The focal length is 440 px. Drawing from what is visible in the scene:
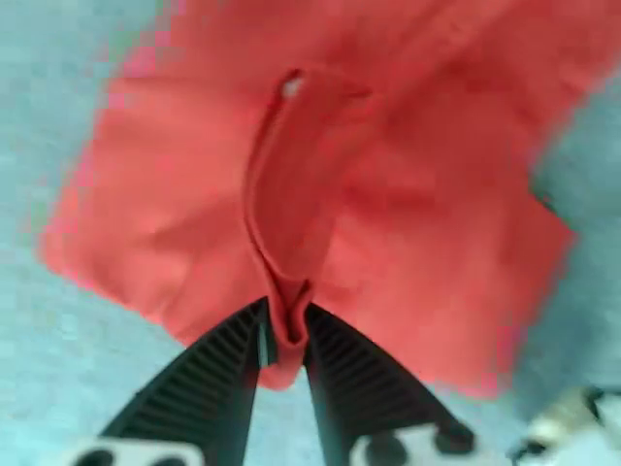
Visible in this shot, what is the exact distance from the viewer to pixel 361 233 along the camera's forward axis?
0.197m

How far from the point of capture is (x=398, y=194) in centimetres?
19.2

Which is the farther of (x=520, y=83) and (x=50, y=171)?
(x=50, y=171)

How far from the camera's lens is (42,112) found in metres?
0.217

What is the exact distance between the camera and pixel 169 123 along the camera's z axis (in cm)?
19.6

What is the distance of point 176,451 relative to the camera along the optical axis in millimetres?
75

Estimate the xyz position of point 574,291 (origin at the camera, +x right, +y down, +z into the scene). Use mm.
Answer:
(132, 29, 218)

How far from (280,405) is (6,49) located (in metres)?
0.233

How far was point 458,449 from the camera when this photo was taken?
7.5cm

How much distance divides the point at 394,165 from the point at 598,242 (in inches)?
4.25

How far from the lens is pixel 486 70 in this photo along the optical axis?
177 millimetres

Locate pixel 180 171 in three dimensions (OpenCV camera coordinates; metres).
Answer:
(-0.059, -0.029, 0.203)

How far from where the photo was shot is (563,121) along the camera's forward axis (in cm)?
19.4

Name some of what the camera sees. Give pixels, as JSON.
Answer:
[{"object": "red shirt", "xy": [292, 223]}]

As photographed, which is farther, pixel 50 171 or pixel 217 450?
pixel 50 171

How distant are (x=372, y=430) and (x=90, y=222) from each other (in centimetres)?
18.1

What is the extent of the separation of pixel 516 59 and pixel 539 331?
13.5 centimetres
